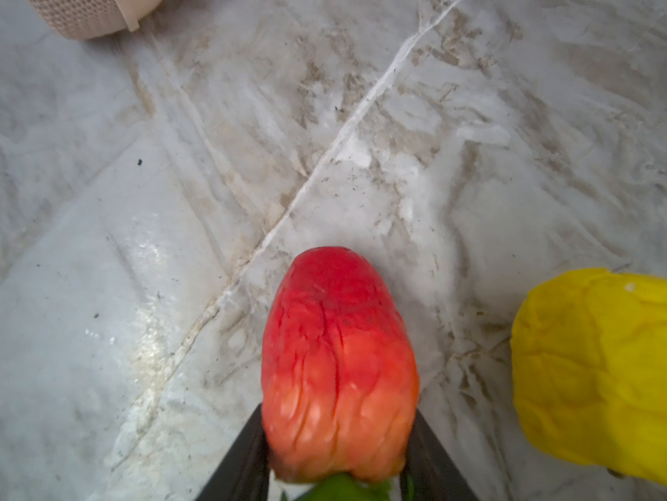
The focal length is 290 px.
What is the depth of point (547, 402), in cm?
9.7
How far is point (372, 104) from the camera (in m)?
0.15
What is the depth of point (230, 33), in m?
0.16
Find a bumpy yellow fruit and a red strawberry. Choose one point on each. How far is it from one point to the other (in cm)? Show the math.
Bumpy yellow fruit: at (632, 348), depth ≈ 8.2 cm
Red strawberry: at (340, 375), depth ≈ 7.4 cm
Offset across the image ≈ 8.4 cm
Depth offset = 8.2 − 7.4 = 0.8 cm
Straight-line distance = √(offset across the image² + depth offset²) = √(8.4² + 0.8²) = 8.4 cm
